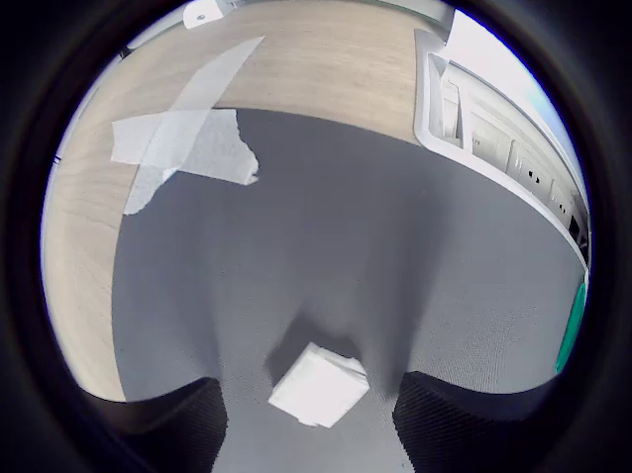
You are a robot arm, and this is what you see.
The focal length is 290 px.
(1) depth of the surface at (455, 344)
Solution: 8.3 cm
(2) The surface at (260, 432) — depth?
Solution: 8.1 cm
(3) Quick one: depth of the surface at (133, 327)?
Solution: 9.0 cm
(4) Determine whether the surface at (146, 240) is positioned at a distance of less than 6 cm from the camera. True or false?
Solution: false
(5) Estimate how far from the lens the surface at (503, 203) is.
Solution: 8.8 cm
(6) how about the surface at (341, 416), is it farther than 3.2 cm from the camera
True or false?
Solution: true
